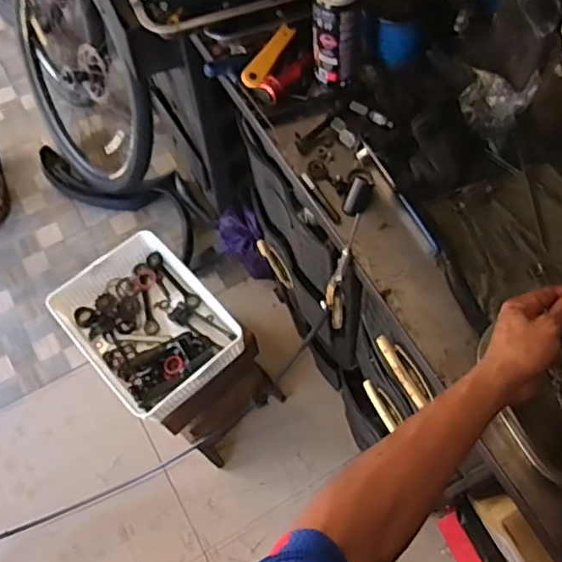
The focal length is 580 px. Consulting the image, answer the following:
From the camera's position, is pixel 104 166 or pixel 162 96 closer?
pixel 162 96

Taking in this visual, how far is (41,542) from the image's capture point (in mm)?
1471

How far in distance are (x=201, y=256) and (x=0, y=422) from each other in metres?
0.678

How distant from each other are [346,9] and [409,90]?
6.40 inches

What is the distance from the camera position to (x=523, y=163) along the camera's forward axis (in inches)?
31.08

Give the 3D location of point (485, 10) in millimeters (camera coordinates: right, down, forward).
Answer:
(321, -420, 880)

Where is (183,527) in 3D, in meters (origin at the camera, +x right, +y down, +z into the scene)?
(-0.231, 0.604, 1.434)

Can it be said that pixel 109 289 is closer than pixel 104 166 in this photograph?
Yes

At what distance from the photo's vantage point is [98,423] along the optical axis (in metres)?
1.586

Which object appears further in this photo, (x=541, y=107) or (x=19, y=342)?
(x=19, y=342)

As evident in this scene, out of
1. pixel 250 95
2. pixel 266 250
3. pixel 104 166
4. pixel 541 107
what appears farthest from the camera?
pixel 104 166

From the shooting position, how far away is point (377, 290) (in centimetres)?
72.6

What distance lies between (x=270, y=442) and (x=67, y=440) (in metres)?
0.522

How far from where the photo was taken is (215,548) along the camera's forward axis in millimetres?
1411

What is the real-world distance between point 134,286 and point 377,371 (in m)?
0.589

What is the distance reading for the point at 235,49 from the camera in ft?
3.024

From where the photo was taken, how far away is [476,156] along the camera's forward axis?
2.610 feet

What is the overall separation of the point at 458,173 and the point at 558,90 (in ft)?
0.556

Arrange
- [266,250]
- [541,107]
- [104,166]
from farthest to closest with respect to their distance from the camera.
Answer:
1. [104,166]
2. [266,250]
3. [541,107]

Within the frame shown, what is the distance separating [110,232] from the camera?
6.079 ft

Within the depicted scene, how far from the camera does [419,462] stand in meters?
0.459

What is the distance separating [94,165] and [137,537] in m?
1.108

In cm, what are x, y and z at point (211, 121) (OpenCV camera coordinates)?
(-16.3, -39.3, 149.0)
